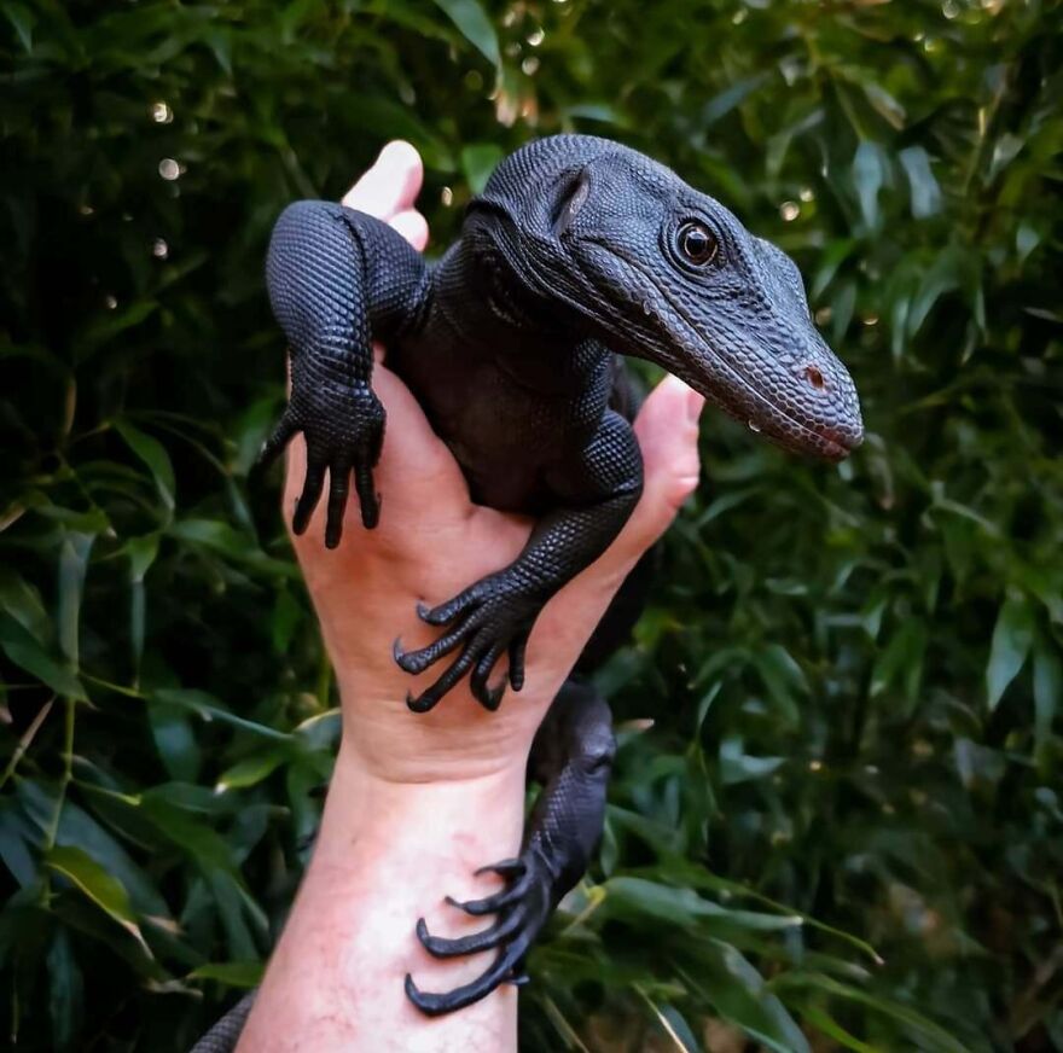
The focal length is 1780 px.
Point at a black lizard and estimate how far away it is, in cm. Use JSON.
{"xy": [542, 419], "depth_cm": 48.8}
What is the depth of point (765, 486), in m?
0.698
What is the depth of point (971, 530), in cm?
67.2
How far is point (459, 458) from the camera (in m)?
0.503
